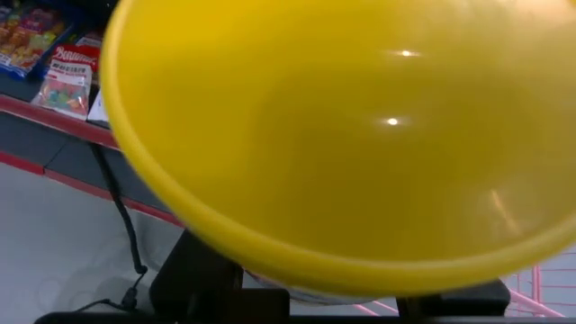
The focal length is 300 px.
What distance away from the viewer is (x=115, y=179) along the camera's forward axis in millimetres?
1007

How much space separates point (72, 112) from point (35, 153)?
0.559m

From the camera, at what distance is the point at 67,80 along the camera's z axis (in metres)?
0.657

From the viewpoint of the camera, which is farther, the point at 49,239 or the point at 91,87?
the point at 49,239

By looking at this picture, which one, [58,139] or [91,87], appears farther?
[58,139]

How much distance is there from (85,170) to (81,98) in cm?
46.3

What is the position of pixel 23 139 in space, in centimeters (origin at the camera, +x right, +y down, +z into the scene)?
(-93.2, -8.6, 104.3)

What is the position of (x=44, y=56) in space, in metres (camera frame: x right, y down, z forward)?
(-0.571, -0.253, 0.693)

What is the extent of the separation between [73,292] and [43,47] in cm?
69.9

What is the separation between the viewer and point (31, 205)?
39.14 inches

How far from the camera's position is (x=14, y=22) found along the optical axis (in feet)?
2.350

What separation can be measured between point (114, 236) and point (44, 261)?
0.671 feet

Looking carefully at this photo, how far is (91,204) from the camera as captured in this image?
1.016 meters

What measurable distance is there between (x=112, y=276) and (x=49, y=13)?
75.5cm

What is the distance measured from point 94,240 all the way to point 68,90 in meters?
0.541

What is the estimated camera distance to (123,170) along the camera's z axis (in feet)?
3.346

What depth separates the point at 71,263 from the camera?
0.934 metres

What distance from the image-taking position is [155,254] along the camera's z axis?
3.220 ft

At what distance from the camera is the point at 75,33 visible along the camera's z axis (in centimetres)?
73.6

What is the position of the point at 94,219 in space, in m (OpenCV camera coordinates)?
(-0.652, 0.186, 0.999)

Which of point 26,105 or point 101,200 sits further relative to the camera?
point 101,200
